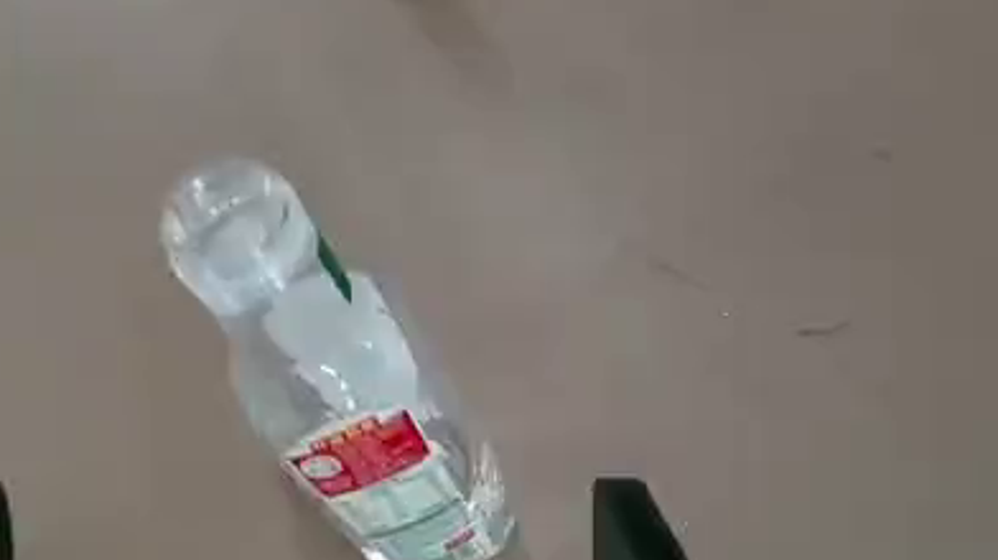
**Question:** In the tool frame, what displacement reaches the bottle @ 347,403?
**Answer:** 0.3 cm to the right / 4.5 cm down / 14.7 cm forward.

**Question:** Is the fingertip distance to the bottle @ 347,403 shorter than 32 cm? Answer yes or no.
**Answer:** Yes.

